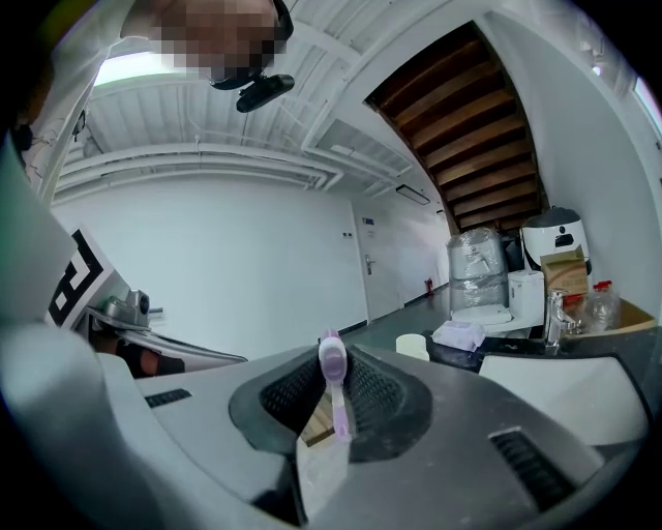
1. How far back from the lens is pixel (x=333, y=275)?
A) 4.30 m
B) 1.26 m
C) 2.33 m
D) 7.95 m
C)
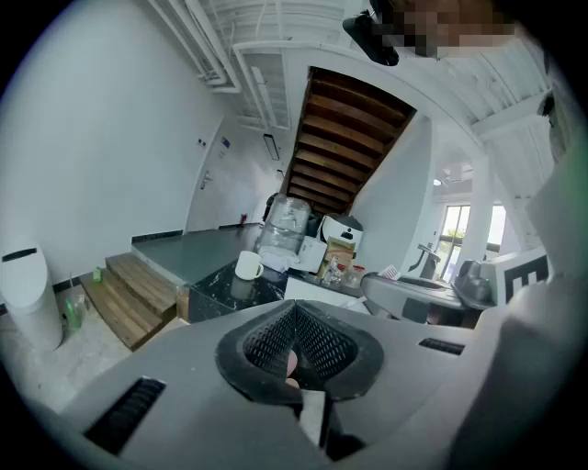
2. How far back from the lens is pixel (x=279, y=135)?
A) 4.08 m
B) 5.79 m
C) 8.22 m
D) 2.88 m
D)
